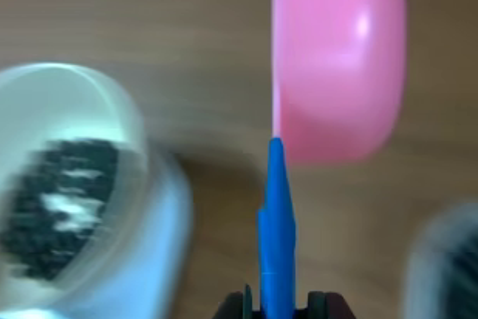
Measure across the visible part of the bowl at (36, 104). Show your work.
Real size ≈ 16.3 cm
Edge pixels: (17, 67), (17, 308)
Size in the image = 308 - 67 = 241 px
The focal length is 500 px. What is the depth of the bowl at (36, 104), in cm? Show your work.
Distance from the camera = focal length × real size / size in the image = 500 × 16.3 / 241 = 33.8 cm
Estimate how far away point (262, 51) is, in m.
0.43
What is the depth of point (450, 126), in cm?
37.3
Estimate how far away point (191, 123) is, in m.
0.42
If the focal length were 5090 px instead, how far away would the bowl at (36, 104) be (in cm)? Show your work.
Distance from the camera = focal length × real size / size in the image = 5090 × 16.3 / 241 = 344.3 cm
